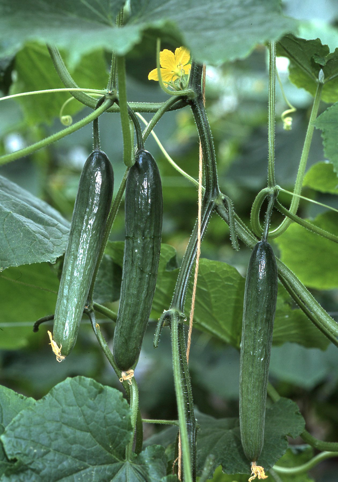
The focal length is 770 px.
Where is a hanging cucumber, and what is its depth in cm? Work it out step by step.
Location: (257, 347)
Edge pixels: (251, 478), (272, 196)
Apparent span = √((272 − 251)² + (478 − 196)²) = 283 px
True span ≈ 20.5 cm
Distance = focal length × true span / apparent span = 770 × 20.5 / 283 = 55.8 cm
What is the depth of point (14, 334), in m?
0.891
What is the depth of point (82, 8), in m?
0.500
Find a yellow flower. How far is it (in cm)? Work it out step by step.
Location: (172, 65)
Edge pixels: (149, 80), (189, 52)
Apparent span = √((189 − 149)² + (80 − 52)²) = 49 px
True span ≈ 3.8 cm
Distance = focal length × true span / apparent span = 770 × 3.8 / 49 = 59.7 cm
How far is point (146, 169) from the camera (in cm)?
55.9
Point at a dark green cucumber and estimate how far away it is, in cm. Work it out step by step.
Location: (137, 258)
Edge pixels: (126, 369), (147, 152)
Apparent span = √((147 − 126)² + (369 − 152)²) = 218 px
True span ≈ 15.8 cm
Distance = focal length × true span / apparent span = 770 × 15.8 / 218 = 55.8 cm
